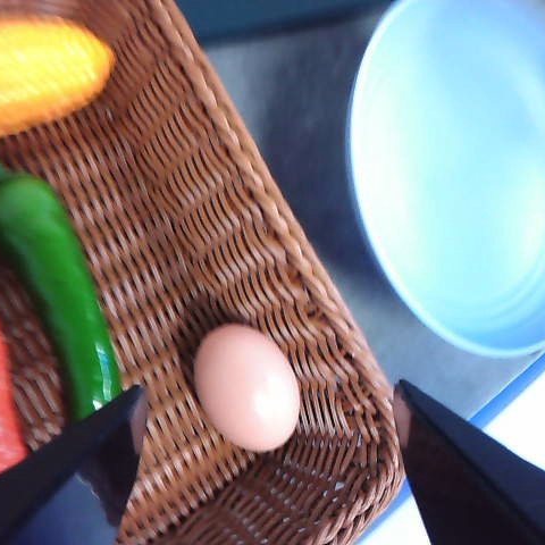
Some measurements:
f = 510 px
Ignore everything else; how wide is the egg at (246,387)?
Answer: 43 millimetres
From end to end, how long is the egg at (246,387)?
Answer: 60 millimetres
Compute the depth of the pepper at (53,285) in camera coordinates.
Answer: 209 millimetres
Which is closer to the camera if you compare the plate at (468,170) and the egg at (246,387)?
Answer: the egg
